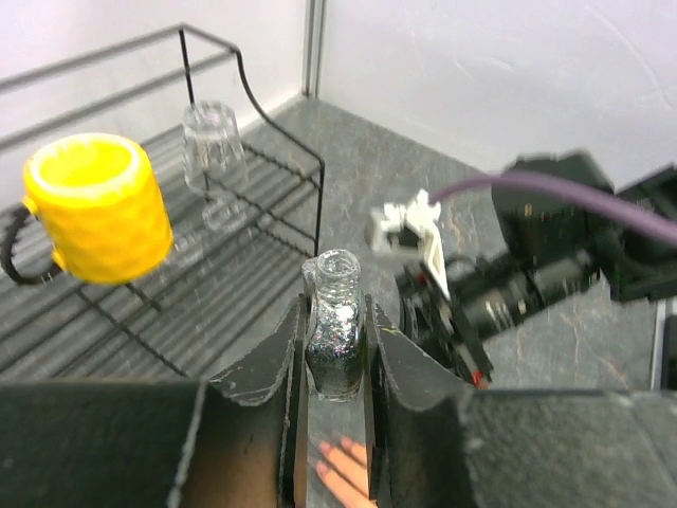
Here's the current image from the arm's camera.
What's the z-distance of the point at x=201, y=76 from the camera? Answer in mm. 639 millimetres
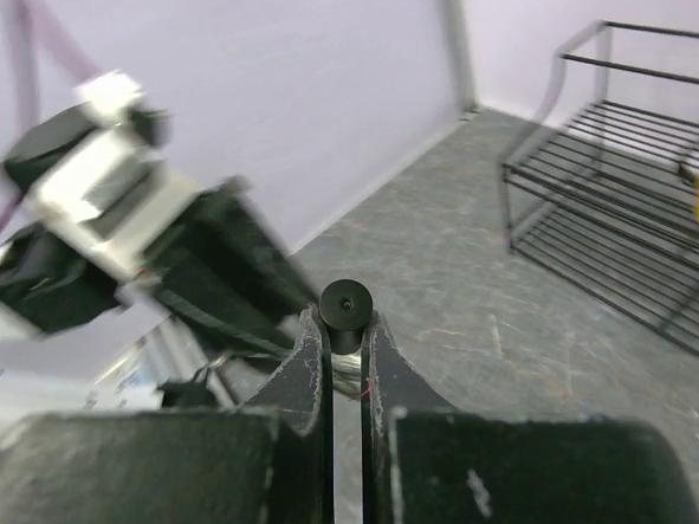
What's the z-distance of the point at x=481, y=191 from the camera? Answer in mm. 778 millimetres
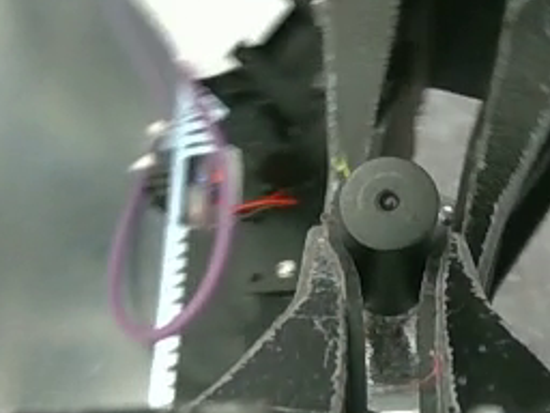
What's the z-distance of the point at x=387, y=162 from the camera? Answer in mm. 121 millimetres
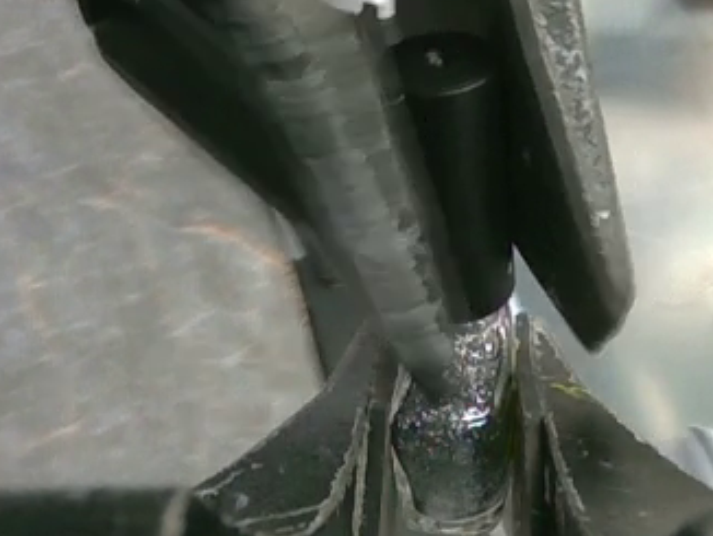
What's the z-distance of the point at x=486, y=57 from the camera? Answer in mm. 98 millimetres
